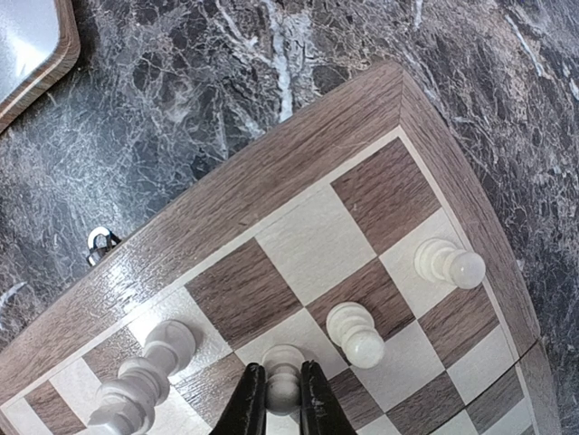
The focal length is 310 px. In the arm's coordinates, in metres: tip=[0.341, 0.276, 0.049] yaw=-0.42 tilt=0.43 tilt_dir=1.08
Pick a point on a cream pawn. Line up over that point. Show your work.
Cream pawn: at (284, 376)
Spot straight below the gripper: (281, 361)
Offset right in the picture ≈ 0.000 m
Offset up in the picture ≈ 0.004 m
Picture right, in the arm's axes = (cos(yaw), sin(yaw)) = (cos(-0.42), sin(-0.42)) = (0.913, -0.408)
Picture up, in the arm's axes = (-sin(yaw), cos(yaw)) = (0.408, 0.913)
Move = offset right · picture right + offset up · picture up = 0.000 · (0.913, -0.408) + 0.004 · (0.408, 0.913) = (0.002, 0.004) m
Goal = tip + move = (0.341, 0.276) + (0.002, 0.004) = (0.343, 0.280) m
Distance to move = √(0.002² + 0.004²) = 0.004 m
Already lined up (within 0.02 m)? 0.004 < 0.02, so yes
